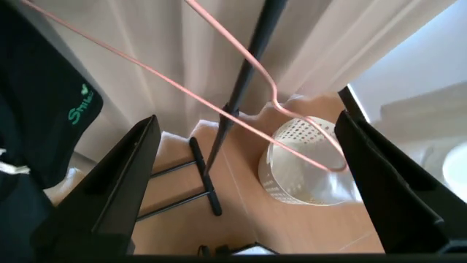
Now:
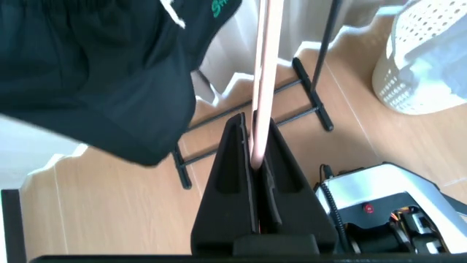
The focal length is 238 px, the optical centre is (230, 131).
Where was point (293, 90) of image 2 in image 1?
[187, 171]
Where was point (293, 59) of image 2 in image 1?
[190, 138]
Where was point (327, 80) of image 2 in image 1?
[220, 163]
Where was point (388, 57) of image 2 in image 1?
[267, 163]
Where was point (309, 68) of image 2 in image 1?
[205, 147]
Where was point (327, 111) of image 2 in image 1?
[218, 195]
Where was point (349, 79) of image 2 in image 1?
[239, 164]
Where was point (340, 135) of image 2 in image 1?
[226, 219]
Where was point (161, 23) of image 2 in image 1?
out of view
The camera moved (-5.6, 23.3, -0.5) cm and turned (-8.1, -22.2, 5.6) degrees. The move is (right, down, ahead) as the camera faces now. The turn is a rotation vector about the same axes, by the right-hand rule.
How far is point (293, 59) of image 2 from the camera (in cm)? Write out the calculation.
Match in image 1: (190, 138)
Lens distortion: small
With the camera's turn undone = (190, 138) rotated by (8.1, 22.2, -5.6) degrees = (283, 103)
Parallax in y = 103 - 59 = 44 px
Pixels from centre = 103 - 131 = -28 px
Depth = (focal length * move down - pixels from centre * move ahead) / parallax = (238 * 23.3 - (-28) * (-0.5)) / 44 = (5545.4 - 14) / 44 = 5531.4 / 44 = 125.7 cm
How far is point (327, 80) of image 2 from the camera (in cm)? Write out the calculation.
Match in image 1: (220, 163)
Lens distortion: small
With the camera's turn undone = (220, 163) rotated by (8.1, 22.2, -5.6) degrees = (317, 126)
Parallax in y = 126 - 80 = 46 px
Pixels from centre = 126 - 131 = -5 px
Depth = (focal length * move down - pixels from centre * move ahead) / parallax = (238 * 23.3 - (-5) * (-0.5)) / 46 = (5545.4 - 2.5) / 46 = 5542.9 / 46 = 120.5 cm
